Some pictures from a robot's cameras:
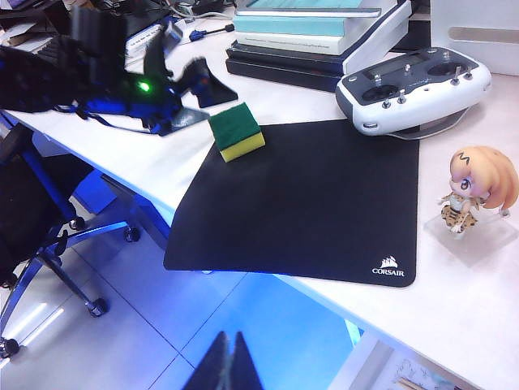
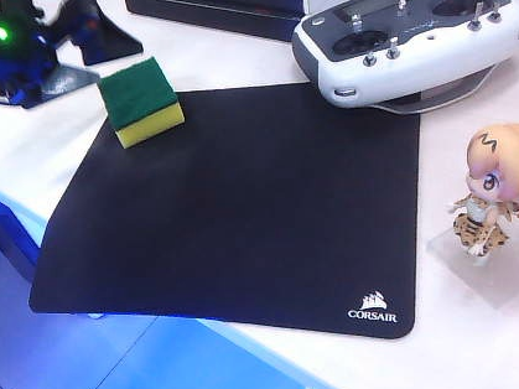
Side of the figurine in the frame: right.
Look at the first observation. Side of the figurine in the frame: right.
